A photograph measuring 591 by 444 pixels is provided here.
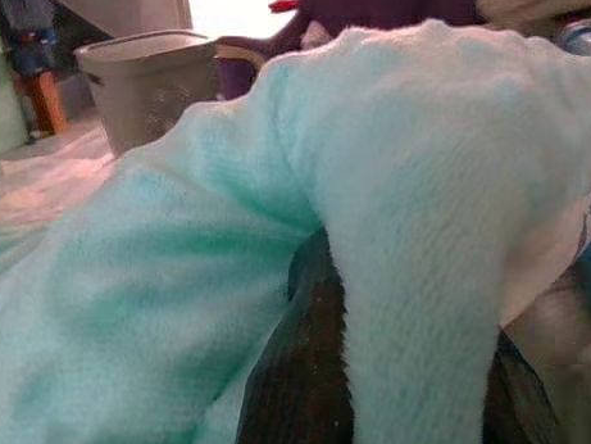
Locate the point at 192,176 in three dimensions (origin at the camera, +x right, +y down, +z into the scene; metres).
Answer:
(-0.021, -0.009, 0.110)

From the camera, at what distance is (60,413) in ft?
0.270

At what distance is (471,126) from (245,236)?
0.050 meters

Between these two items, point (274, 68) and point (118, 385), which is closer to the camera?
point (118, 385)

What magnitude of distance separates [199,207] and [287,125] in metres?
0.023

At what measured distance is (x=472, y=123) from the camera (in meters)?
0.068

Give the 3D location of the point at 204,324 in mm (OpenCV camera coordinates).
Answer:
(-15, 18, 90)

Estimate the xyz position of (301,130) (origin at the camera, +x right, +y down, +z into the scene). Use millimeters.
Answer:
(1, -16, 93)

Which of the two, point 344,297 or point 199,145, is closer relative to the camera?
point 344,297

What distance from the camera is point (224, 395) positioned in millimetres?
86

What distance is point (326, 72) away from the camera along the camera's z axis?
99 mm

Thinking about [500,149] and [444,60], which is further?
[444,60]

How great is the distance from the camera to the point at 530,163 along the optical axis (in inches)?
2.84

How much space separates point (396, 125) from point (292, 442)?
0.041 metres

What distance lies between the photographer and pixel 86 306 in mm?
91

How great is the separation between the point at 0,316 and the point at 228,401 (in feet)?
0.167

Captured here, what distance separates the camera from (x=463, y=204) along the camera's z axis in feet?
0.197

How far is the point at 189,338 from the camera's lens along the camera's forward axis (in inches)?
3.47

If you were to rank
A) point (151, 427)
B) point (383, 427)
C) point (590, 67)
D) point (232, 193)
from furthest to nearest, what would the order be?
point (590, 67)
point (232, 193)
point (151, 427)
point (383, 427)

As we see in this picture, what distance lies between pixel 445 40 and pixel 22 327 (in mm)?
100

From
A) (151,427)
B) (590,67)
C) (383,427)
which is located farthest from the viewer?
(590,67)

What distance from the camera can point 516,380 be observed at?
0.060 meters

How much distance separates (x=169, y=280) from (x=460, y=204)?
5.6cm
